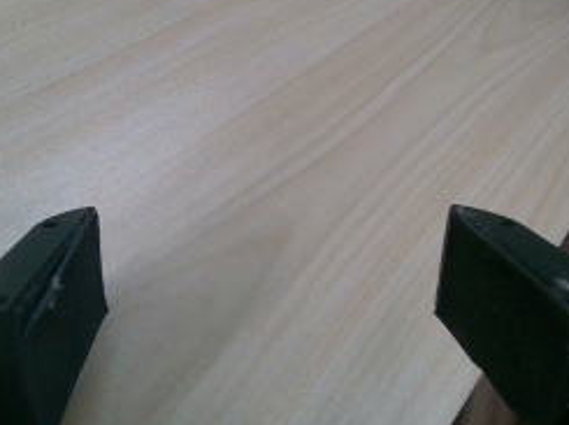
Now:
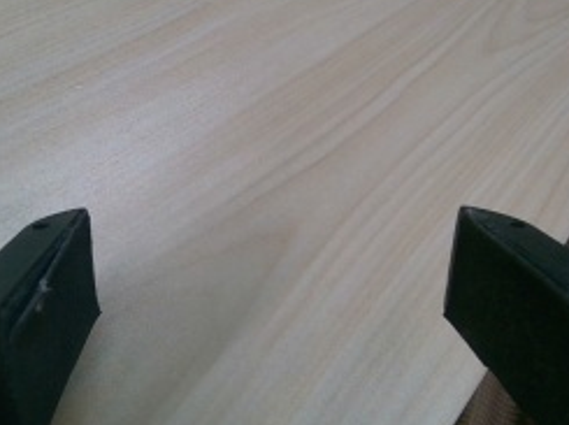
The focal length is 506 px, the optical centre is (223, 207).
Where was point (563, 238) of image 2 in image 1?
[560, 235]
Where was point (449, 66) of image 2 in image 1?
[443, 66]
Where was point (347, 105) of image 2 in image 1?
[341, 108]
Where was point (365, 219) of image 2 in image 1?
[361, 220]
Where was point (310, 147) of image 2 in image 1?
[304, 150]
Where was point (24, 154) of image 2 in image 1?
[21, 162]
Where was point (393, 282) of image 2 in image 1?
[390, 282]
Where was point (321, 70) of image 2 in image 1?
[315, 74]
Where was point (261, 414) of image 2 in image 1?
[259, 416]
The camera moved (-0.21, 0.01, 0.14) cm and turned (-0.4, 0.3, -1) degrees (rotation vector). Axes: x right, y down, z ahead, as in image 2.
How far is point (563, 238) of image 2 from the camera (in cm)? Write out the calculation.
In image 1: (560, 235)
Lens distortion: small
Without the rotation = (560, 235) rotated by (0.4, -0.3, 1) degrees = (556, 237)
Parallax in x = 556 - 563 = -7 px, too small to triangulate
Depth: about 18.5 cm
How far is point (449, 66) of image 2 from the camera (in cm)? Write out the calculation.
In image 1: (443, 66)
Lens distortion: small
Without the rotation = (443, 66) rotated by (0.4, -0.3, 1) degrees = (443, 66)
Parallax in x = 443 - 449 = -6 px, too small to triangulate
Depth: about 20.4 cm
